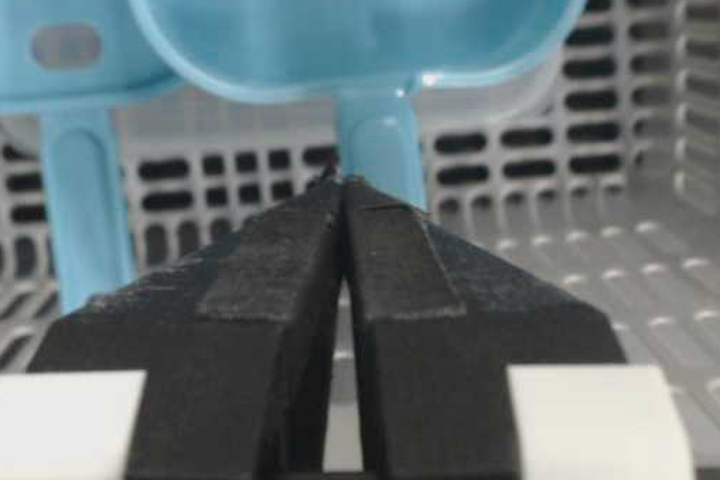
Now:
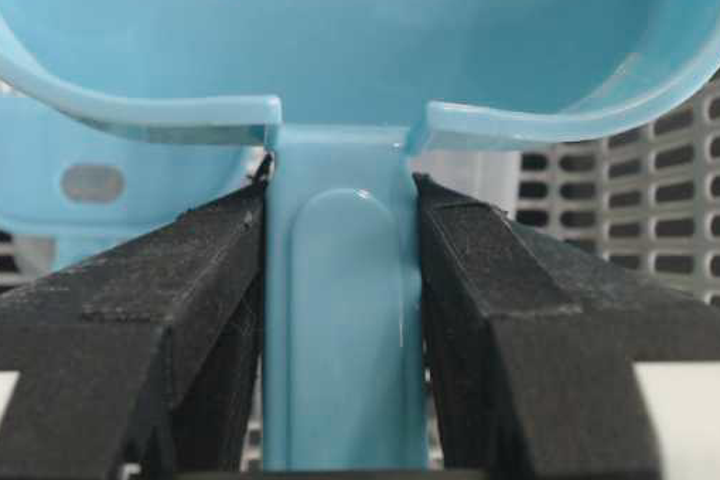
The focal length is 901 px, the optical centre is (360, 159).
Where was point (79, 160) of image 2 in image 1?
[49, 22]
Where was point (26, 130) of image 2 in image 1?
out of view
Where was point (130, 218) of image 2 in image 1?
[116, 82]
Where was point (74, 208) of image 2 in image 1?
[51, 78]
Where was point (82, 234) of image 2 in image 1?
[65, 108]
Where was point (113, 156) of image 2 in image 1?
[84, 12]
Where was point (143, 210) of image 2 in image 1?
[128, 71]
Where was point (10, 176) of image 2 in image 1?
out of view
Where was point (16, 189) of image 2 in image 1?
out of view
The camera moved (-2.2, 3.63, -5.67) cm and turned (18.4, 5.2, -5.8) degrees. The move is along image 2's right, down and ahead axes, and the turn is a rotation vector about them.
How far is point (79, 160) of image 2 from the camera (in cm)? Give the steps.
In image 1: (49, 22)
Lens distortion: small
With the camera's turn undone = (49, 22) rotated by (-18.4, -5.2, 5.8) degrees = (-44, 278)
Shift in x = -44 - 79 = -123 px
Pixels from centre = -44 - 360 = -404 px
Depth = (focal length · move right - pixels from centre · move ahead) / shift = (901 · (-2.2) - (-404) · (-5.67)) / (-123) = (-1982.2 - 2290.68) / (-123) = -4272.88 / (-123) = 34.7 cm
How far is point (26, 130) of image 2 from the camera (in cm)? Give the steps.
In image 1: out of view, so can't triangulate
Estimated depth ≈ 33.9 cm
